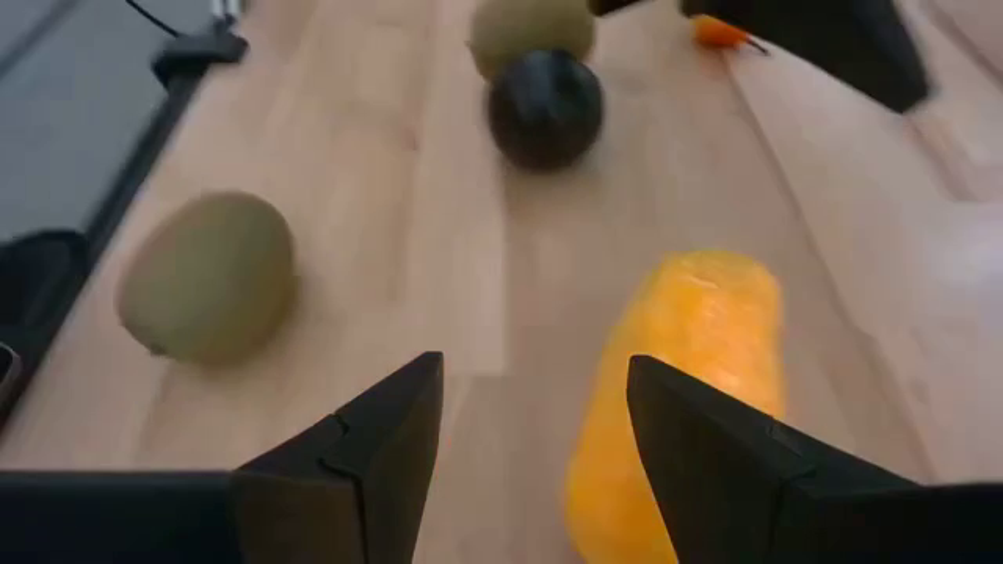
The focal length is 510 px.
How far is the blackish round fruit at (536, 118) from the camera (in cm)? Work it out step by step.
Physical span ≈ 5.4 cm
Edge pixels: (503, 152), (587, 68)
Span in pixels = √((587 − 503)² + (152 − 68)²) = 119 px
Depth = focal length × physical span ÷ span in pixels = 510 × 5.4 ÷ 119 = 23.1 cm
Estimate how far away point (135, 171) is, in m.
0.281
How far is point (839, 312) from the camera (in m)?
0.203
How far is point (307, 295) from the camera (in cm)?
22.4
